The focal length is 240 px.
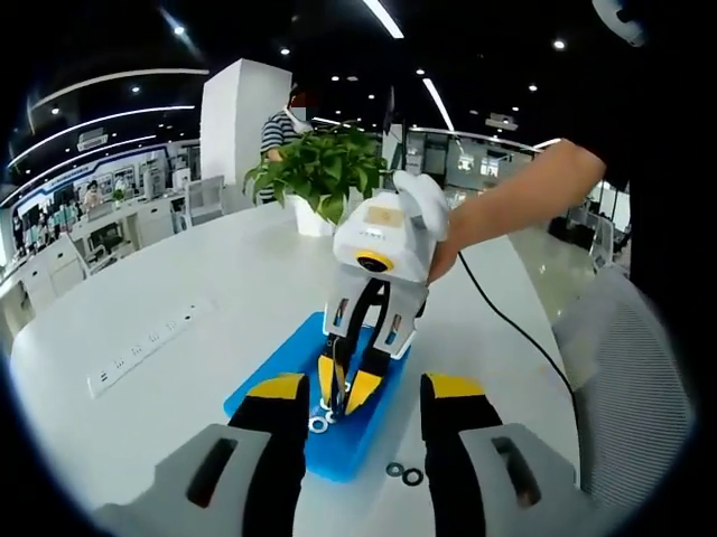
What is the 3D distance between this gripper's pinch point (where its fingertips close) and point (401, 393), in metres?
0.15

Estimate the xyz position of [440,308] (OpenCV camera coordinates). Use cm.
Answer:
(13.3, 6.7, 38.9)

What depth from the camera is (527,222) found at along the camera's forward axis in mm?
221

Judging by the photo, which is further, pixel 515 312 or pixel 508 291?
pixel 508 291

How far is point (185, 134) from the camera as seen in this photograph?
145.53 inches

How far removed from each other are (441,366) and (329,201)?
47.0cm

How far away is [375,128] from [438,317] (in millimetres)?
5672

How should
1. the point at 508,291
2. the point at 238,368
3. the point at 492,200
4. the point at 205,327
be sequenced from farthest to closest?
the point at 508,291 → the point at 205,327 → the point at 238,368 → the point at 492,200

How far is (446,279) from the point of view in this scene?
0.48 meters

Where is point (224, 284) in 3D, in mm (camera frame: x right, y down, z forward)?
(-282, 32, 422)

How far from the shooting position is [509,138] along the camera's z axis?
14.767 ft

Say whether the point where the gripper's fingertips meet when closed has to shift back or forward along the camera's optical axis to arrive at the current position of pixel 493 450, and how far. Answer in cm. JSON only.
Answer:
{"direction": "back", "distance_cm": 7.0}

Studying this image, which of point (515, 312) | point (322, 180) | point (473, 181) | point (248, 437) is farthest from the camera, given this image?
point (473, 181)

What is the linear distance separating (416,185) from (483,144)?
6.43 meters

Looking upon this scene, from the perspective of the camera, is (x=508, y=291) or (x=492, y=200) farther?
(x=508, y=291)

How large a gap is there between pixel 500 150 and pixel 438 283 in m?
6.24

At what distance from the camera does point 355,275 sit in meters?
0.21

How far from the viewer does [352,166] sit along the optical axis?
57.2cm

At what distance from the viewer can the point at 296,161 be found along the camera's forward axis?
0.54 metres

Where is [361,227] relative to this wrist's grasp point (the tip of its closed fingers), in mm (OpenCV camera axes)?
(-5, -86, 38)

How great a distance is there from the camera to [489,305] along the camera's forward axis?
395 millimetres

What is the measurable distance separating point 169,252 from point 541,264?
3.70 m

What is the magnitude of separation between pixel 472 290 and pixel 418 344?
20.7 centimetres

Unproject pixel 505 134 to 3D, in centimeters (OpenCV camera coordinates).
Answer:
(361.4, -342.1, 449.6)

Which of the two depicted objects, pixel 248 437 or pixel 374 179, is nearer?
pixel 248 437

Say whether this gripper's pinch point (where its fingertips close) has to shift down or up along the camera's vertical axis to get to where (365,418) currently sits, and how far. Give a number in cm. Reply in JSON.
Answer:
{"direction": "down", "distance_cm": 9.2}

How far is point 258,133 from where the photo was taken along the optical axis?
2.59 meters
